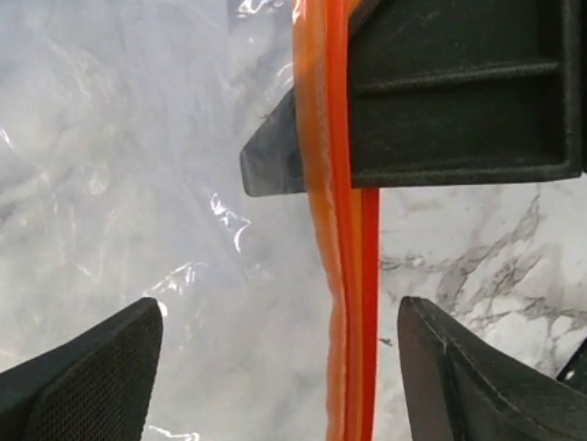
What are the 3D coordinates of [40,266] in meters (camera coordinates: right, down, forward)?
(-0.146, 0.027, 0.344)

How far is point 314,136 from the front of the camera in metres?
0.144

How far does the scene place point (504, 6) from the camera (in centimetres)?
12.9

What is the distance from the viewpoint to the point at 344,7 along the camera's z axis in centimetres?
13.4

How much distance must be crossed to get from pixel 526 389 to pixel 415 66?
0.261 feet

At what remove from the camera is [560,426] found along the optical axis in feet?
0.226

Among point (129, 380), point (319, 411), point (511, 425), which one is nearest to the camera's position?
point (511, 425)

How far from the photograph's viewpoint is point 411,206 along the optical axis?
37.8cm

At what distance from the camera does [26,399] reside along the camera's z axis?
0.083 m

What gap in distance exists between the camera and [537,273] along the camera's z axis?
37.6 cm

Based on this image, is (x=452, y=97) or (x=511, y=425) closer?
(x=511, y=425)

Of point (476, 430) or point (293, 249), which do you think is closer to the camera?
point (476, 430)

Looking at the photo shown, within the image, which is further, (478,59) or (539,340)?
(539,340)

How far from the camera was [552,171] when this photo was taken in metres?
0.130

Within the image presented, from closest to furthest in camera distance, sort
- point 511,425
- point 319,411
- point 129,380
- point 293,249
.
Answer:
point 511,425
point 129,380
point 319,411
point 293,249

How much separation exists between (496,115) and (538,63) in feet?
0.050

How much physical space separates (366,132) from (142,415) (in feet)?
0.273

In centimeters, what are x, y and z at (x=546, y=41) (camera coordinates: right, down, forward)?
(5.5, -3.9, 12.7)

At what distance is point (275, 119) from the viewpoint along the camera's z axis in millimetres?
148

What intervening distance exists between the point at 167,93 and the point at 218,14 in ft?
0.217

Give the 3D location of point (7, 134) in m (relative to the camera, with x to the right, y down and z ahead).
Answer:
(-0.173, -0.052, 0.363)

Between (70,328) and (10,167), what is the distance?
104mm

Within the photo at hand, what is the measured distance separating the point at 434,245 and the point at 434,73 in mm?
249
